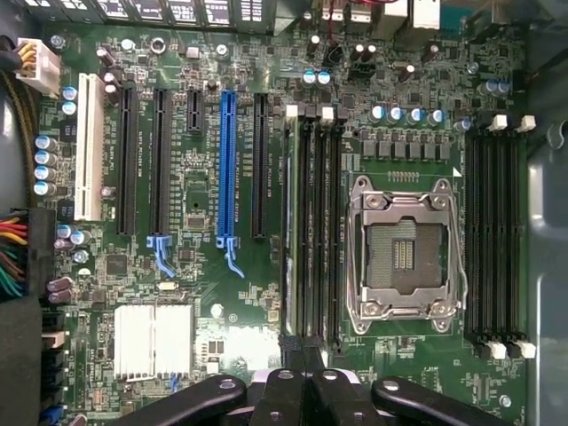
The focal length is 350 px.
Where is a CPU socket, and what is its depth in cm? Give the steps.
Pixel: (405, 265)
Edge pixels: (406, 193), (406, 319)
Size in pixels = 319 - 193 = 126 px
Physical size ≈ 8.3 cm
Distance from the camera = focal length * physical size / size in pixels = 350 * 8.3 / 126 = 23.1 cm
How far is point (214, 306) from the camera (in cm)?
22.0
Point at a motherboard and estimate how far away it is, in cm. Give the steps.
Pixel: (253, 190)
Edge pixels: (59, 224), (522, 224)
Size in pixels = 522 - 59 = 463 px
Physical size ≈ 30.2 cm
Distance from the camera = focal length * physical size / size in pixels = 350 * 30.2 / 463 = 22.8 cm
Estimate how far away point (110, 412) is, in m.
0.213
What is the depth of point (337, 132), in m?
0.222
